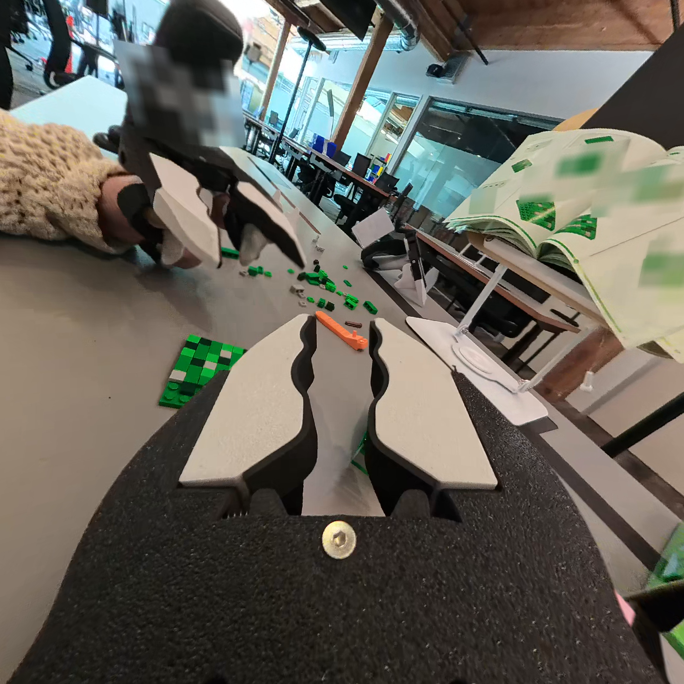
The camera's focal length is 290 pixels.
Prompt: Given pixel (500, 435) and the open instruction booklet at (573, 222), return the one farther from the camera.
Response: the open instruction booklet at (573, 222)

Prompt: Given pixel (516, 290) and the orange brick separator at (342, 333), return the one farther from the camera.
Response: pixel (516, 290)

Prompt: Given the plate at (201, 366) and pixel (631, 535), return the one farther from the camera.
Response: pixel (631, 535)

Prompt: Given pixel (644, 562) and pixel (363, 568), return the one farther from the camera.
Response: pixel (644, 562)

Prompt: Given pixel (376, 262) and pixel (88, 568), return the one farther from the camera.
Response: pixel (376, 262)

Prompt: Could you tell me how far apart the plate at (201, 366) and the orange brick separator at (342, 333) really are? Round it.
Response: 17 centimeters

